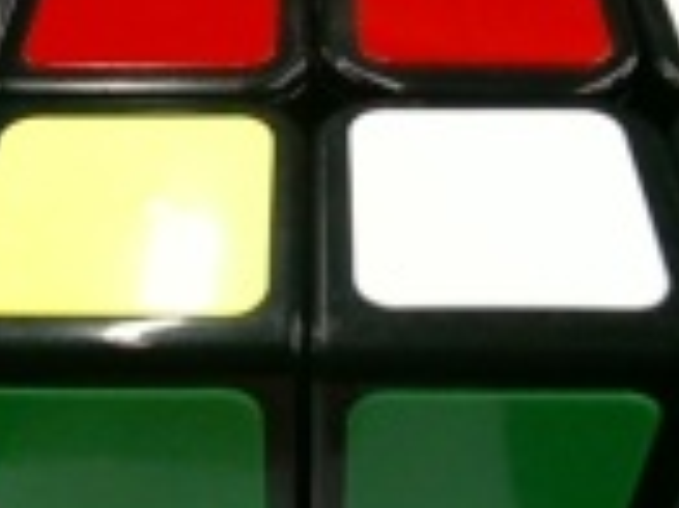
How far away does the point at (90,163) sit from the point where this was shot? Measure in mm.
65 millimeters.
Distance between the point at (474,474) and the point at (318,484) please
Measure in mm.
9 millimeters.
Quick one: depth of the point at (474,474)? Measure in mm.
64 millimeters.
